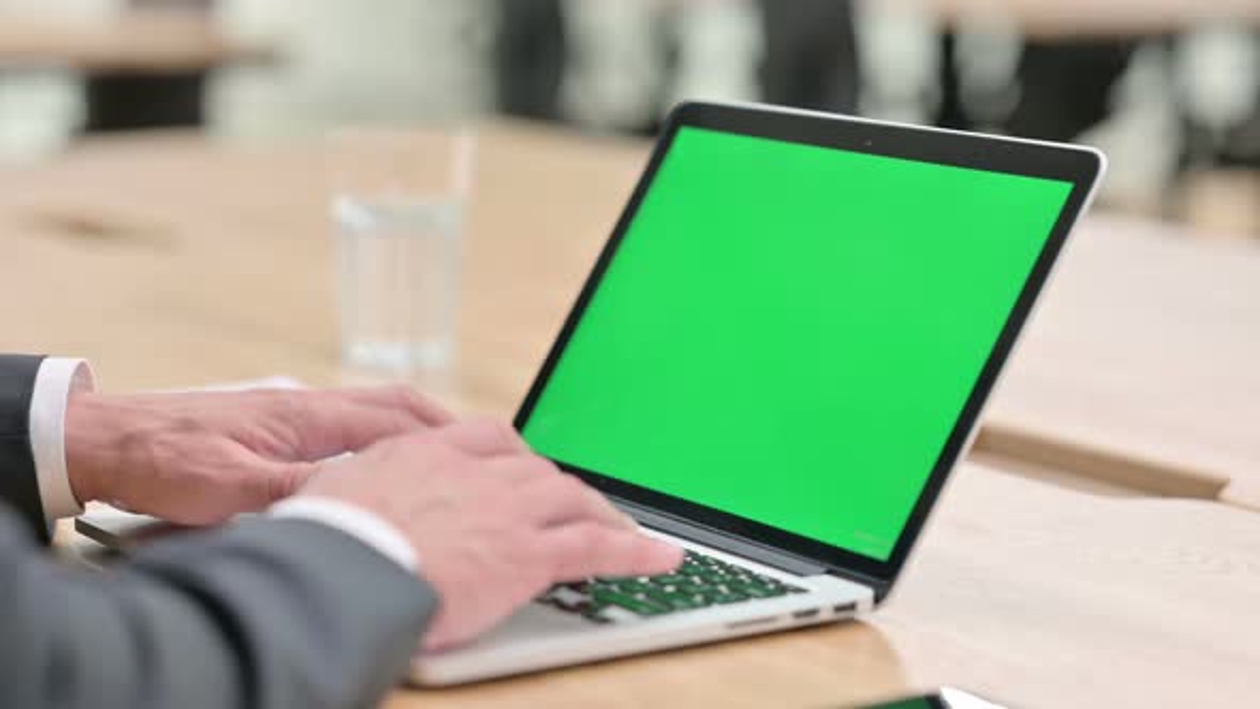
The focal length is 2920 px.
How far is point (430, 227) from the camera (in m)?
1.654
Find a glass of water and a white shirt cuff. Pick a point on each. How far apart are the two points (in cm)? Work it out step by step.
Glass of water: at (400, 244), depth ≈ 165.7 cm
White shirt cuff: at (54, 432), depth ≈ 125.5 cm
Difference across the image ≈ 15.2 cm
Depth difference = 165.7 - 125.5 = 40.2 cm
Distance = √(difference across the image² + depth difference²) = √(15.2² + 40.2²) = 43.0 cm
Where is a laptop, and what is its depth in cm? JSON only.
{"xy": [782, 366], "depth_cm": 126.0}
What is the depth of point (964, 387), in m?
1.190
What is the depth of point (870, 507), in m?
1.188
